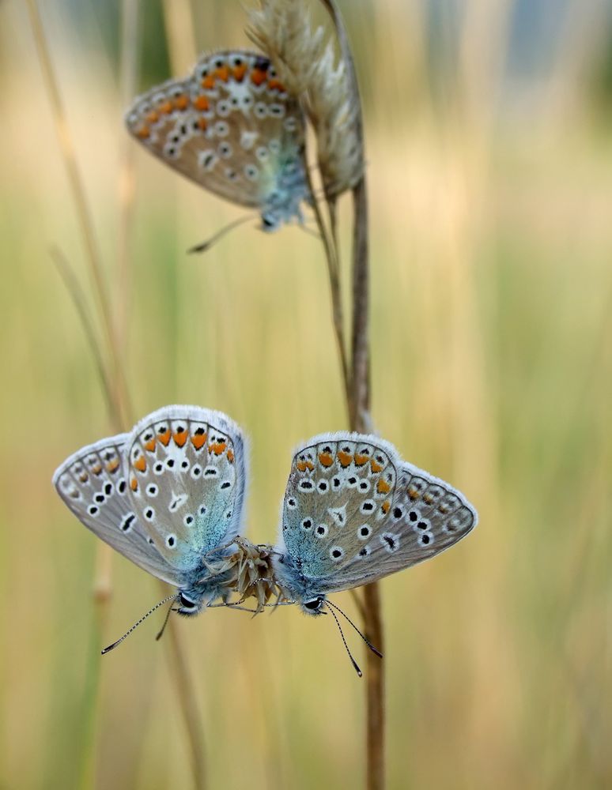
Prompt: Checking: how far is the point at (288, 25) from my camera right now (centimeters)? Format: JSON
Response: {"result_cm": 10.6}

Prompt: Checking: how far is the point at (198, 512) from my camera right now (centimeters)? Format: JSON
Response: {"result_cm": 11.3}

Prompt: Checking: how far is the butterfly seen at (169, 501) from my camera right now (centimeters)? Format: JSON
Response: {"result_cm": 11.2}

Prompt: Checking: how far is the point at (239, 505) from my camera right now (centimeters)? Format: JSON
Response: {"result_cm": 11.5}

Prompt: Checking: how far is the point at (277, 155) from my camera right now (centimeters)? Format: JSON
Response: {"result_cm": 12.7}

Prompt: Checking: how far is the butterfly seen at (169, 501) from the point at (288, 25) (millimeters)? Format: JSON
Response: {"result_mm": 44}

